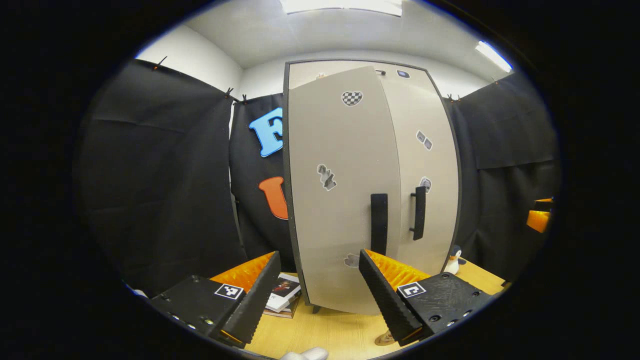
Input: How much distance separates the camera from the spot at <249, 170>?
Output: around 95.5 cm
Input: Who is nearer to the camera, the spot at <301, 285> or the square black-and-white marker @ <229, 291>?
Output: the square black-and-white marker @ <229, 291>
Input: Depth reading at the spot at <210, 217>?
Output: around 73.4 cm
